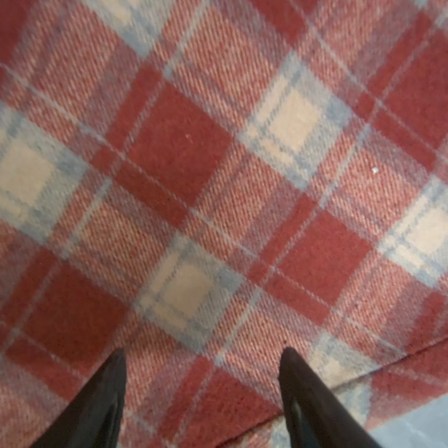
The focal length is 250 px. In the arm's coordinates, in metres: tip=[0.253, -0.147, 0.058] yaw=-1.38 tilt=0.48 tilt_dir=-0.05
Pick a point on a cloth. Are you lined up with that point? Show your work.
Cloth: pixel (204, 174)
Going straight down, the gripper lands at: (194, 325)
Gap right in the image ~ 0.003 m
Gap up in the image ~ 0.071 m
Image right, in the arm's axes = (cos(yaw), sin(yaw)) = (cos(-1.38), sin(-1.38)) = (0.190, -0.982)
Image up, in the arm's axes = (-sin(yaw), cos(yaw)) = (0.982, 0.190)
Move = gap right * image right + gap up * image up = 0.003 * (0.190, -0.982) + 0.071 * (0.982, 0.190) = (0.070, 0.011) m
Target = tip + move = (0.253, -0.147) + (0.070, 0.011) = (0.323, -0.136) m
Length of the move = sqrt(0.070**2 + 0.011**2) = 0.071 m
Lined up (within 0.02 m)? 0.071 >= 0.02, so no
